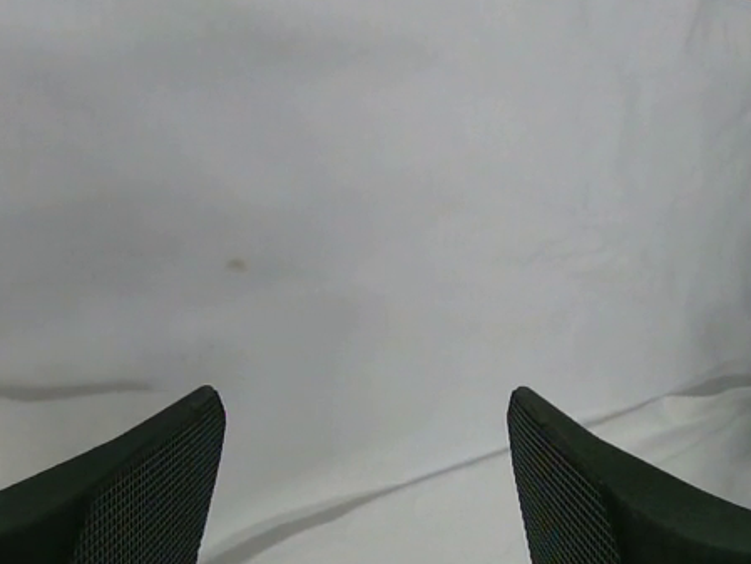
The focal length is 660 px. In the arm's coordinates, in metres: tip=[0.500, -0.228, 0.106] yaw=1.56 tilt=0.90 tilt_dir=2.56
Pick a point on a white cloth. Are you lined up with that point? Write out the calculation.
White cloth: at (368, 171)
Spot straight below the gripper: (230, 342)
Gap right in the picture: about 0.052 m
Gap up in the picture: about 0.057 m
Picture right, in the arm's axes = (cos(yaw), sin(yaw)) = (cos(1.56), sin(1.56)) = (0.011, 1.000)
Picture up, in the arm's axes = (-sin(yaw), cos(yaw)) = (-1.000, 0.011)
Move = gap right * picture right + gap up * picture up = 0.052 * (0.011, 1.000) + 0.057 * (-1.000, 0.011) = (-0.056, 0.053) m
Goal = tip + move = (0.500, -0.228) + (-0.056, 0.053) = (0.444, -0.175) m
Length of the move = sqrt((-0.056)^2 + 0.053^2) = 0.077 m
Lined up (within 0.02 m)? 0.077 >= 0.02, so no
